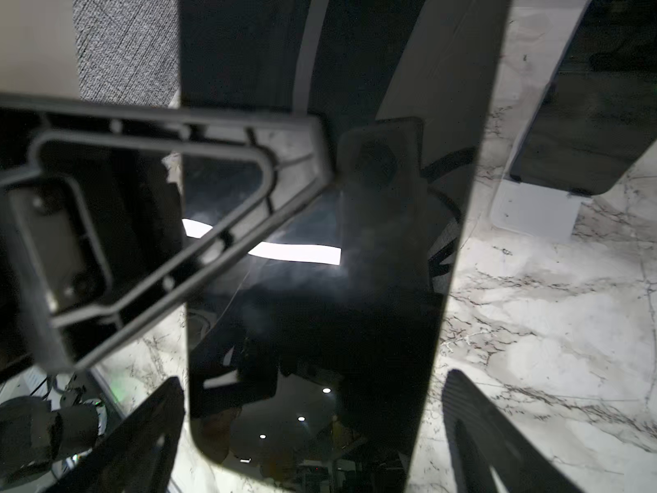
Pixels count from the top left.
Q1. Relative to the camera, is pixel (1, 264) farther off than pixel (561, 19)? (Y/N)
A1. N.

Q2. Between pixel (220, 37) and pixel (465, 464), which is nearer the lens?
A2. Pixel (220, 37).

Q3. What's the depth to pixel (87, 465)? In centimeters, please. Round it.
A3. 6 centimeters.

Q4. Who's farther from the camera here, pixel (532, 309) or pixel (169, 475)?
A4. Pixel (532, 309).

